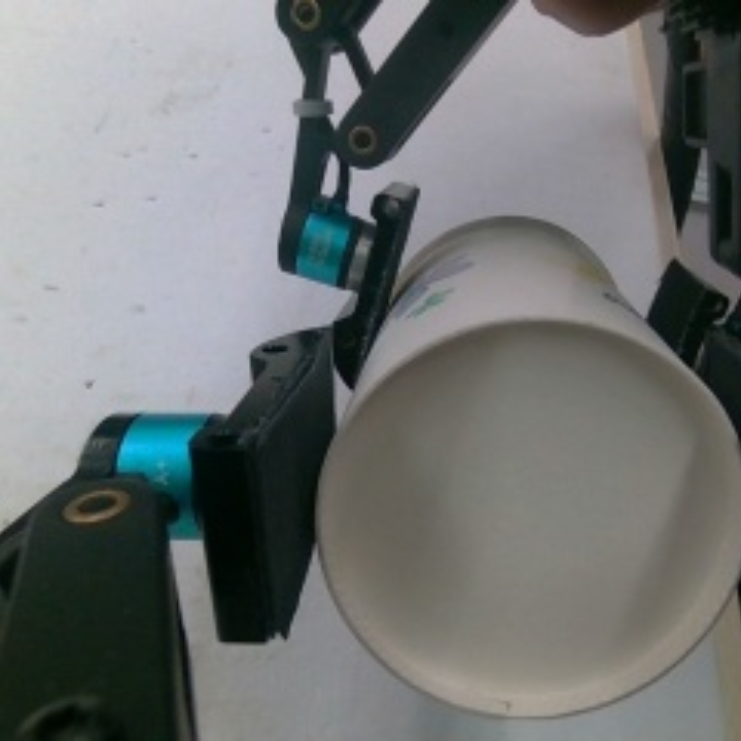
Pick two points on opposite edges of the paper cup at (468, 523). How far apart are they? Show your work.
Actual span: about 5.2 cm
Edge pixels: (350, 623), (671, 353)
Apparent span = sqrt((671 - 350)^2 + (623 - 353)^2) = 419 px
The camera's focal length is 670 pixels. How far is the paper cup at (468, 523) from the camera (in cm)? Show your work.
Depth = focal length * actual span / apparent span = 670 * 5.2 / 419 = 8.3 cm
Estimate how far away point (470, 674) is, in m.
0.088
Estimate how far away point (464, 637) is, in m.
0.087
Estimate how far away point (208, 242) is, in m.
0.254
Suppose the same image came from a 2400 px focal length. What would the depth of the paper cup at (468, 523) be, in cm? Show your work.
Depth = focal length * actual span / apparent span = 2400 * 5.2 / 419 = 29.8 cm
